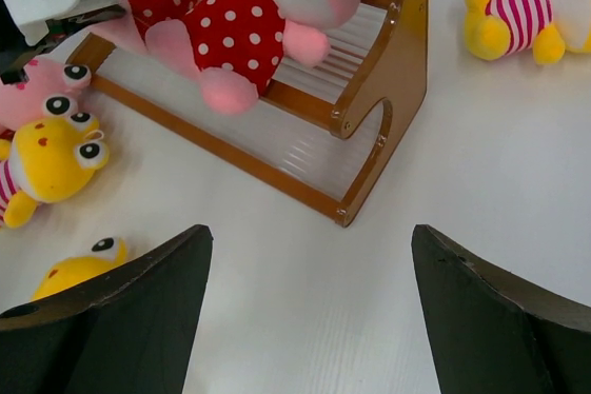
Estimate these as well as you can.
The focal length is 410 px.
Operator: Which half of the picture (right or left) would you mask so that the pink-striped shirt at column 521, row 4 stays visible?
Robot: Left
Operator: If an object at the centre and the pink-striped shirt at column 521, row 4 were listed from left to right, would the pink-striped shirt at column 521, row 4 be listed before or after the centre object?
Robot: After
